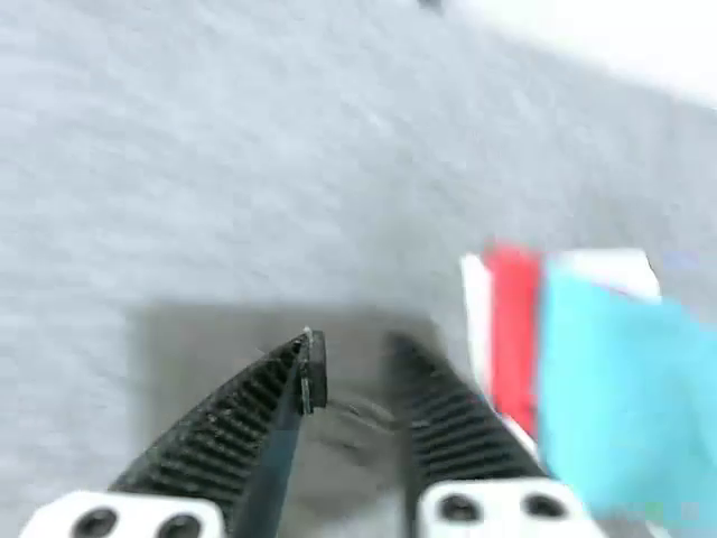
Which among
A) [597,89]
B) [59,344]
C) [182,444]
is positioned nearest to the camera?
[182,444]

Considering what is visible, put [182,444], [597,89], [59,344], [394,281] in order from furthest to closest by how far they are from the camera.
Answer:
1. [597,89]
2. [394,281]
3. [59,344]
4. [182,444]

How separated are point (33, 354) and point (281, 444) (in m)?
0.228

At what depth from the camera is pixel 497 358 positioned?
0.347m

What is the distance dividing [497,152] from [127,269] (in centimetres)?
29.1

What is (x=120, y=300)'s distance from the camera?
0.290 m

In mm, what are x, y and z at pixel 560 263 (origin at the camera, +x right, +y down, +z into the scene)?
(172, 1, 409)

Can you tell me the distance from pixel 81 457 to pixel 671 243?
1.597 feet

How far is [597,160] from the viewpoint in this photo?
1.479 ft

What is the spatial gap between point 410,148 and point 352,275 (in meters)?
0.112

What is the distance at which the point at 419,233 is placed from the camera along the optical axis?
0.369m

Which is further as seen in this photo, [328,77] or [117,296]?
[328,77]

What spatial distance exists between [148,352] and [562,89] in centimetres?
40.4

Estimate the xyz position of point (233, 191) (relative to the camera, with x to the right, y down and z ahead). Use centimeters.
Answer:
(-7.2, -4.6, 32.7)

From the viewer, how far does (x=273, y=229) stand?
33.1 centimetres

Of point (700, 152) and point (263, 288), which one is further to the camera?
point (700, 152)

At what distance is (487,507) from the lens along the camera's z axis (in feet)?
0.237

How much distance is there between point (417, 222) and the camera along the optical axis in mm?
371

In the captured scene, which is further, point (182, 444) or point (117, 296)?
point (117, 296)

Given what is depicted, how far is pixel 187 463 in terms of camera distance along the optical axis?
8.4 centimetres

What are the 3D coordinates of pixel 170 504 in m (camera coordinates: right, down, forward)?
(-0.024, 0.034, 0.072)

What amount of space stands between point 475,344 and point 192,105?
0.250 m

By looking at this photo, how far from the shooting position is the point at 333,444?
31.5cm
